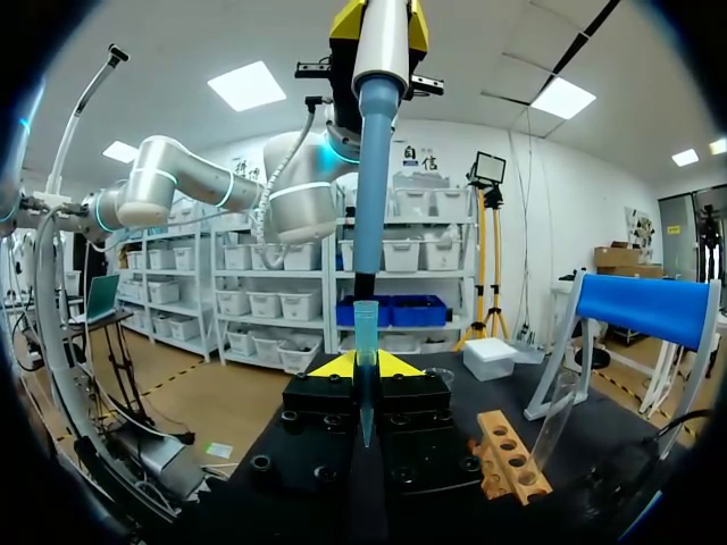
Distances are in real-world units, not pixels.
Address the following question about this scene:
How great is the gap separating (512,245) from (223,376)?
318.3 centimetres

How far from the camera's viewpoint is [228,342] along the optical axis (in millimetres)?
2187

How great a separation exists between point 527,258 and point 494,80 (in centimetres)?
188.6

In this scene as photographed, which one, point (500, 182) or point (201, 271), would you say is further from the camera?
point (201, 271)

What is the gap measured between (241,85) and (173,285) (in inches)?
96.48

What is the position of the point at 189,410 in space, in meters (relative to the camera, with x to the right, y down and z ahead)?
(-1.288, 1.048, 1.112)

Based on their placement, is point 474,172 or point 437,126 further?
point 437,126

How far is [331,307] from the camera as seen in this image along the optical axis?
1864 millimetres

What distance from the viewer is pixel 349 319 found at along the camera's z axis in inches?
70.88

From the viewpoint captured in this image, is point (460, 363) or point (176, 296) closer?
point (460, 363)

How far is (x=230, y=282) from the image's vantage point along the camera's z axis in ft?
8.048

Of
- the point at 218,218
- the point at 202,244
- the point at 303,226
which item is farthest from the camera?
the point at 202,244

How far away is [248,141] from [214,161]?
0.580 metres

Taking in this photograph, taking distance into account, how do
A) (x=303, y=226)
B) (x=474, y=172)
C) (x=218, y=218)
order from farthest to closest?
1. (x=218, y=218)
2. (x=474, y=172)
3. (x=303, y=226)

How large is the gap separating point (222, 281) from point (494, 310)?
2.863m

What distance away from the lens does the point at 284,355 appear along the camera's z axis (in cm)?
176.0

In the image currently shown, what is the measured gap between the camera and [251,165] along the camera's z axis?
2.474m

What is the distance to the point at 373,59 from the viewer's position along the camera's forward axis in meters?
0.074

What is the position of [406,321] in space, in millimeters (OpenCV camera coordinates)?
(281, 425, 1740)

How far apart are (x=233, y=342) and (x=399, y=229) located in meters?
1.976

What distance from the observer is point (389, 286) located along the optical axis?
7.759 ft

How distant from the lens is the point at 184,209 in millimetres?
1968

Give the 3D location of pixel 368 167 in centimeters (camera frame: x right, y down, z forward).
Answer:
(0.0, -3.5, 8.2)
